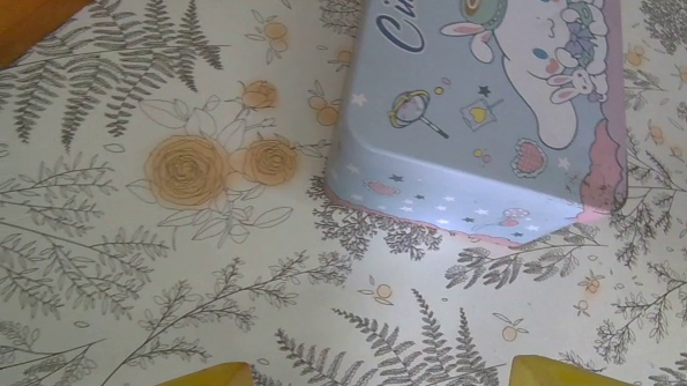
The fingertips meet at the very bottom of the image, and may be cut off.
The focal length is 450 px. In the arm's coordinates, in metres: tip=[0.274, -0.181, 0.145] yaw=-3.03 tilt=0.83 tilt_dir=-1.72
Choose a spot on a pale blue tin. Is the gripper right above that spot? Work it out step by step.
Pale blue tin: pixel (485, 89)
Going straight down, the gripper lands at: (306, 380)
Error right in the picture: about 0.062 m
Error up in the picture: about 0.117 m
Picture right, in the arm's axes = (cos(yaw), sin(yaw)) = (cos(-3.03), sin(-3.03)) = (-0.994, -0.111)
Picture up, in the arm's axes = (-sin(yaw), cos(yaw)) = (0.111, -0.994)
Move = error right * picture right + error up * picture up = 0.062 * (-0.994, -0.111) + 0.117 * (0.111, -0.994) = (-0.049, -0.123) m
Goal = tip + move = (0.274, -0.181) + (-0.049, -0.123) = (0.225, -0.304) m
Length of the move = sqrt((-0.049)^2 + (-0.123)^2) = 0.132 m
Lined up (within 0.02 m)? 0.132 >= 0.02, so no
